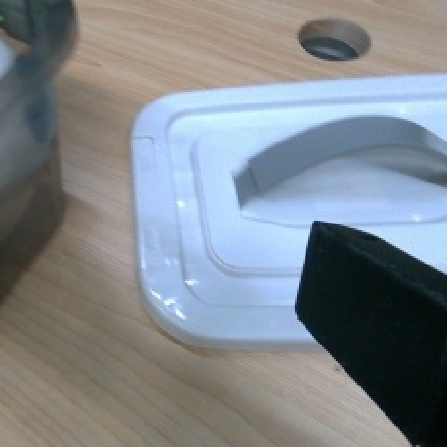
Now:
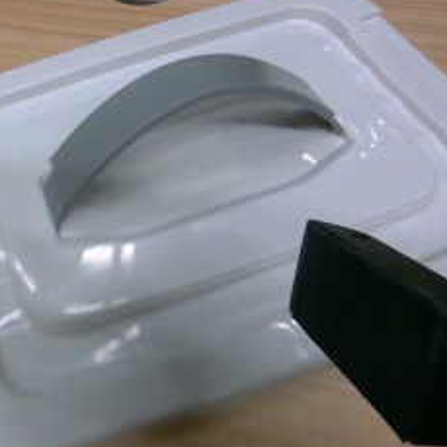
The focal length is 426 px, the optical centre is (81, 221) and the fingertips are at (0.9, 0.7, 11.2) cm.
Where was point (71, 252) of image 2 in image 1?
[247, 226]
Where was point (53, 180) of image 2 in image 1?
[245, 176]
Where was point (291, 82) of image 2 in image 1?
[446, 149]
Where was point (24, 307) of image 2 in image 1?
[209, 252]
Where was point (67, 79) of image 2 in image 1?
[262, 105]
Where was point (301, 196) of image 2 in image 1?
[422, 233]
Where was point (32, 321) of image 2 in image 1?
[213, 262]
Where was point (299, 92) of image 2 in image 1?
out of view
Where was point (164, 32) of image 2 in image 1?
[346, 87]
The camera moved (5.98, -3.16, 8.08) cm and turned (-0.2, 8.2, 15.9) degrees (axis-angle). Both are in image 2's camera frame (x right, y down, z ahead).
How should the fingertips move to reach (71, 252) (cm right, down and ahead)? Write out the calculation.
Same point in image 1: (247, 226)
Lens distortion: small
Without the rotation = (247, 226) rotated by (0.2, -8.2, -15.9) degrees = (176, 189)
Disparity in x = 176 - 71 = 105 px
Pixels from centre = 176 - 81 = 95 px
Depth = (focal length * move right - pixels from centre * move ahead) / disparity = (426 * 5.98 - 95 * 8.08) / 105 = (2547.48 - 767.6) / 105 = 1779.88 / 105 = 17.0 cm
Right of the camera = (x - centre x) * depth / focal length = (71 - 81) * 17.0 / 426 = -0.4 cm
Down from the camera = (y - centre y) * depth / focal length = (252 - 221) * 17.0 / 426 = 1.2 cm
Offset = (right, down, depth) - fingertips = (-0.4, 1.2, 17.0) - (0.9, 0.7, 11.2) = (-1.3, 0.5, 5.8) cm
Between the fingers? no
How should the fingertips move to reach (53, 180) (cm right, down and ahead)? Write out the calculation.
Same point in image 1: (245, 176)
Lens distortion: small
Without the rotation = (245, 176) rotated by (0.2, -8.2, -15.9) degrees = (161, 143)
Disparity in x = 161 - 53 = 108 px
Pixels from centre = 161 - 81 = 80 px
Depth = (focal length * move right - pixels from centre * move ahead) / disparity = (426 * 5.98 - 80 * 8.08) / 108 = (2547.48 - 646.4) / 108 = 1901.08 / 108 = 17.6 cm
Right of the camera = (x - centre x) * depth / focal length = (53 - 81) * 17.6 / 426 = -1.2 cm
Down from the camera = (y - centre y) * depth / focal length = (180 - 221) * 17.6 / 426 = -1.7 cm
Offset = (right, down, depth) - fingertips = (-1.2, -1.7, 17.6) - (0.9, 0.7, 11.2) = (-2.1, -2.4, 6.4) cm
Between the fingers? no
